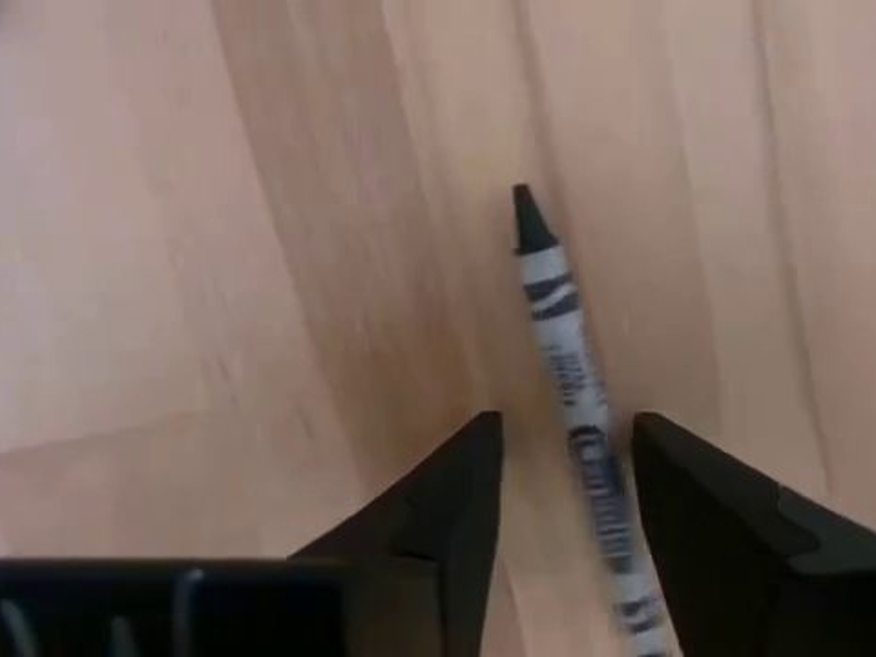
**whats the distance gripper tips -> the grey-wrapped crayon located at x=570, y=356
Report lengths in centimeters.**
1.5

